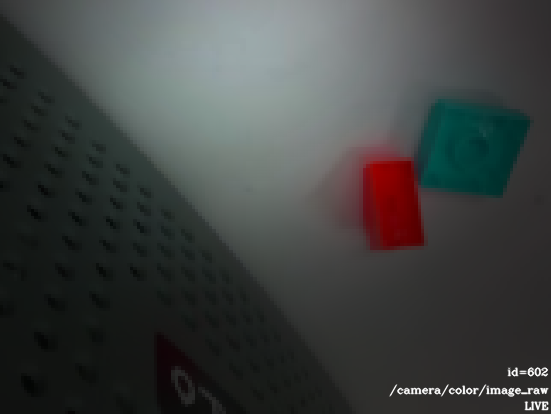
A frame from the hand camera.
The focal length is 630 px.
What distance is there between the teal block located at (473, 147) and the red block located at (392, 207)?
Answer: Estimated: 1.4 inches.
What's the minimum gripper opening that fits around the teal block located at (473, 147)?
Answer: Best guess: 1.3 inches.
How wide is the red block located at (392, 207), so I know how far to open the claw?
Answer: Probably around 0.8 inches.
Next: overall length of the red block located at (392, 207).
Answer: About 1.2 inches, I think.
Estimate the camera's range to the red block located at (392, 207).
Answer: I'd estimate 8.9 inches.
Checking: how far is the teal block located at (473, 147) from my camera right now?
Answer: The camera is 8.9 inches from the teal block located at (473, 147).
